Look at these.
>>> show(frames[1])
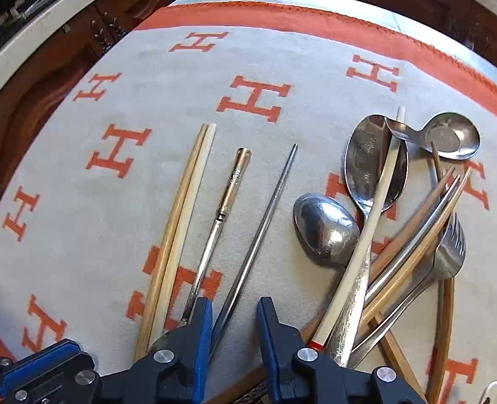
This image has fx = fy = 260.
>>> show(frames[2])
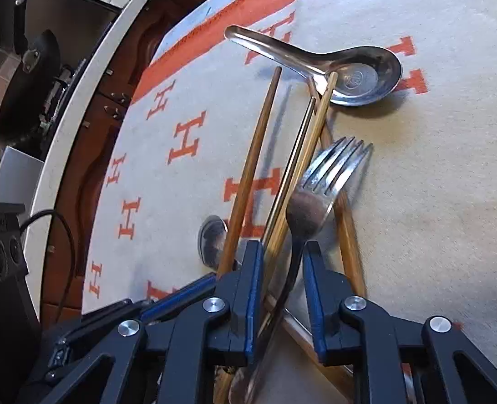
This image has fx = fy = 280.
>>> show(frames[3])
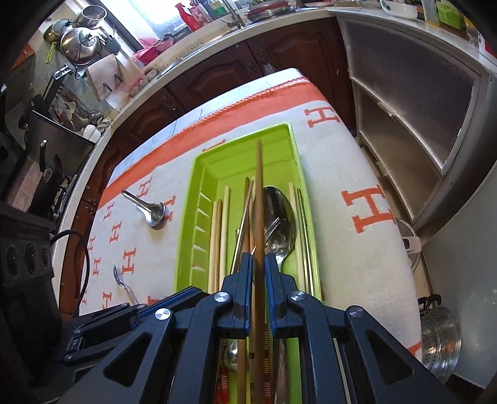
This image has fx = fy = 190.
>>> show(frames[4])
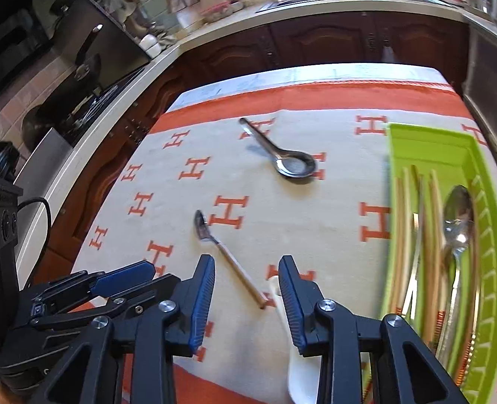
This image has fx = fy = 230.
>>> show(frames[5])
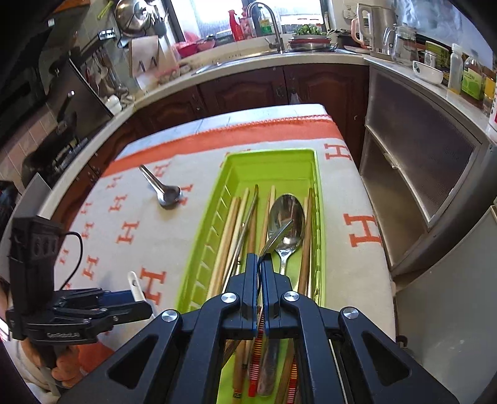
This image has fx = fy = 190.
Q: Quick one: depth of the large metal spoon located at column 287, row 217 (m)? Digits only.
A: 0.207
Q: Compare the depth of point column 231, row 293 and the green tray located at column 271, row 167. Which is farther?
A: green tray located at column 271, row 167
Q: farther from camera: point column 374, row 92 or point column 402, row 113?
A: point column 374, row 92
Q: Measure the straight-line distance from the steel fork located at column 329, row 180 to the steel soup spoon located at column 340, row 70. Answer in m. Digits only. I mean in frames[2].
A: 0.081
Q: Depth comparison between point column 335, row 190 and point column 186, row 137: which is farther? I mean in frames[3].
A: point column 186, row 137
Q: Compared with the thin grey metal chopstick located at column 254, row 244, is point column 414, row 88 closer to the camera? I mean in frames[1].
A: no
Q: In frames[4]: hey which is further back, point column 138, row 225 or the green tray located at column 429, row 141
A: point column 138, row 225
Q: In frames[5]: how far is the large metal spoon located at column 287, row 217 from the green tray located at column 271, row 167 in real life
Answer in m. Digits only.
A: 0.113
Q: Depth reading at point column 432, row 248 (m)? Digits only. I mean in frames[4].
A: 0.176
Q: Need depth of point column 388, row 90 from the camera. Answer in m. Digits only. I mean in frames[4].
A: 0.355
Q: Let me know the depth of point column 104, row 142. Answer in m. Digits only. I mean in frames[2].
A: 0.597
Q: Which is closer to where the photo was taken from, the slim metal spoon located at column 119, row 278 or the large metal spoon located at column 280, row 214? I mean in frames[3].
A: large metal spoon
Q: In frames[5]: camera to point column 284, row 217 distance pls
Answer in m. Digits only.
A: 0.209
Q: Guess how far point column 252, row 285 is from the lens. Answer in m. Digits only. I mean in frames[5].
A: 0.090
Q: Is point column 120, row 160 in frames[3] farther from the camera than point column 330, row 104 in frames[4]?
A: yes
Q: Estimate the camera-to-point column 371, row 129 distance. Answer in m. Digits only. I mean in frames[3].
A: 0.835
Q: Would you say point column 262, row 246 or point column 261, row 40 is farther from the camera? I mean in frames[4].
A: point column 261, row 40
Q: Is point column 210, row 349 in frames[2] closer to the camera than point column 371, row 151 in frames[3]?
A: yes
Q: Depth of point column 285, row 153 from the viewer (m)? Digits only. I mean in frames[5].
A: 0.277
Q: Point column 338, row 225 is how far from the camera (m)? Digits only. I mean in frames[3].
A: 0.179
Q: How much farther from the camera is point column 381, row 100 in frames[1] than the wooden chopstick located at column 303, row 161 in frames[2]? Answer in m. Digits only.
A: 0.058
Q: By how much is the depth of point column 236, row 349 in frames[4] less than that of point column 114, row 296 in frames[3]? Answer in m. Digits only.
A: 0.071
